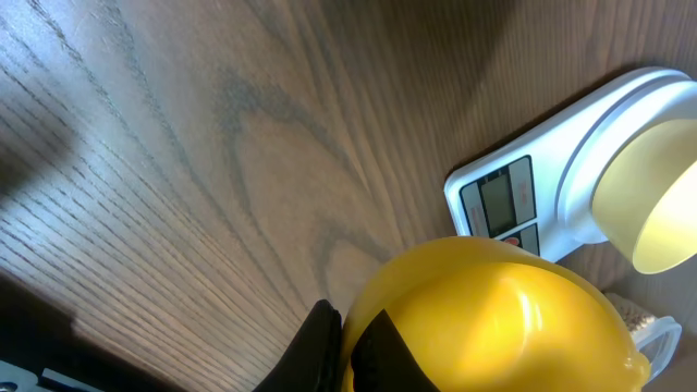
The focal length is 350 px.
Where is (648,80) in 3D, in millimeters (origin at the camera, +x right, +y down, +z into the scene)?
(208, -81, 244)

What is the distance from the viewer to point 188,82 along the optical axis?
0.539 feet

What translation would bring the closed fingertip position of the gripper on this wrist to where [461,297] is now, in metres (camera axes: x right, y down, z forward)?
(0.031, -0.006, 0.001)

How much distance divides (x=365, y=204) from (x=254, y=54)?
11.6cm

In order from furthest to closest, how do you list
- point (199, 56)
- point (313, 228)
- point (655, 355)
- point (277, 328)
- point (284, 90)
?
point (655, 355)
point (277, 328)
point (313, 228)
point (284, 90)
point (199, 56)

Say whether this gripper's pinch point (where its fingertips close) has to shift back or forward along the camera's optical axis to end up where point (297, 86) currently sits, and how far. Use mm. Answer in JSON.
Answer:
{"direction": "forward", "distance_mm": 88}

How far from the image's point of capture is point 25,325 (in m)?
0.196

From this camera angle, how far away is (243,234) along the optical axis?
8.56 inches

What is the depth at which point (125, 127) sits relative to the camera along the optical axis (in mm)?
165

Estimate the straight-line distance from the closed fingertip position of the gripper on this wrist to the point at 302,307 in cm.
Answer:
18.4

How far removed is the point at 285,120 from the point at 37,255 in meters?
0.145

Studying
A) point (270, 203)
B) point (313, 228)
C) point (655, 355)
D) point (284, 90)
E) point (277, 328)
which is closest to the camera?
point (284, 90)

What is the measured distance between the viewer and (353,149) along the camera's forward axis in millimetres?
215

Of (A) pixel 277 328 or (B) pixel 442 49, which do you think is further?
(A) pixel 277 328

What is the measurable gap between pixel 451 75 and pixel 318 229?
5.01 inches

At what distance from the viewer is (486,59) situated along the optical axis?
0.215 metres

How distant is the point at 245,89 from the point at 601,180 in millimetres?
252

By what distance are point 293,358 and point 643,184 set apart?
0.850 feet

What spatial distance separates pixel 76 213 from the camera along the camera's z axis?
0.176 meters

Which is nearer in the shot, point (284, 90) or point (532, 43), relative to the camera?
point (284, 90)

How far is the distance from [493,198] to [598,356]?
0.166 metres

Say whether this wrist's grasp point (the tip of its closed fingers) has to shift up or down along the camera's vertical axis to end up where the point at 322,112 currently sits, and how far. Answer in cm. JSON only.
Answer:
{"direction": "up", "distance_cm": 8.0}

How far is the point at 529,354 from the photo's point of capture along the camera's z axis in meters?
0.101

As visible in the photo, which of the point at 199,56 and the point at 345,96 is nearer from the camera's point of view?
the point at 199,56

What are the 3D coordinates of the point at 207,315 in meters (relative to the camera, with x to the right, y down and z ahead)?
(-0.098, 0.081, 0.240)

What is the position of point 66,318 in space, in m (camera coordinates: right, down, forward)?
(-0.166, 0.071, 0.204)

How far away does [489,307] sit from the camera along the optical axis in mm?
98
